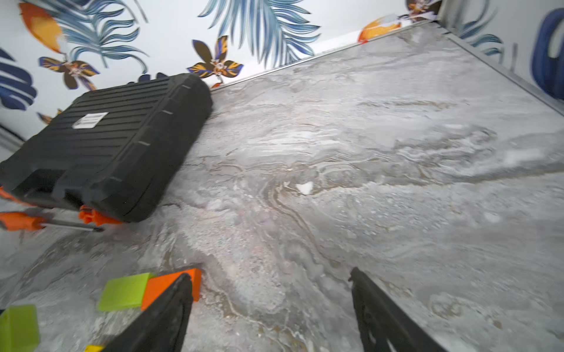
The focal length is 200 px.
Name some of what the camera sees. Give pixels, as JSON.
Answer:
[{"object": "orange block", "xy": [157, 286]}]

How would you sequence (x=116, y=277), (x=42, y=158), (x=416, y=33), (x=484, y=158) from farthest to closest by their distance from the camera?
(x=416, y=33), (x=42, y=158), (x=116, y=277), (x=484, y=158)

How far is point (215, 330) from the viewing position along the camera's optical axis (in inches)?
7.57

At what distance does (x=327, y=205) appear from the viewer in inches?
9.22

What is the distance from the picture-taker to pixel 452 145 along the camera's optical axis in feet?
0.772

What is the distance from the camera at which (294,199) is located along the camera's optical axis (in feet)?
0.824

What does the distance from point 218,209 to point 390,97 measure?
0.309 metres

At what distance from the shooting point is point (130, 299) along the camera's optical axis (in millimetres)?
217

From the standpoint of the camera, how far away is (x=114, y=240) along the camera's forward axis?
0.293m

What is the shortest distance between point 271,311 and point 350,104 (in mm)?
298

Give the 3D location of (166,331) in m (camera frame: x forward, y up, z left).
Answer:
(0.074, -0.056, 0.040)

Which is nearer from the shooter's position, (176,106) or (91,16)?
(176,106)

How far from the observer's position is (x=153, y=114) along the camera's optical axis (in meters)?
0.322

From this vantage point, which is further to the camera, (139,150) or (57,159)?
(57,159)

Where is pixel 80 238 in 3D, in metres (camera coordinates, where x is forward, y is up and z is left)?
(0.314, -0.099, 0.308)

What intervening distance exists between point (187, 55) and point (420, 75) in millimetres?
495

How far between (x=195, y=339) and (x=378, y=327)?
0.191m

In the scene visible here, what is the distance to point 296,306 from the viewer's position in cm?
18.6
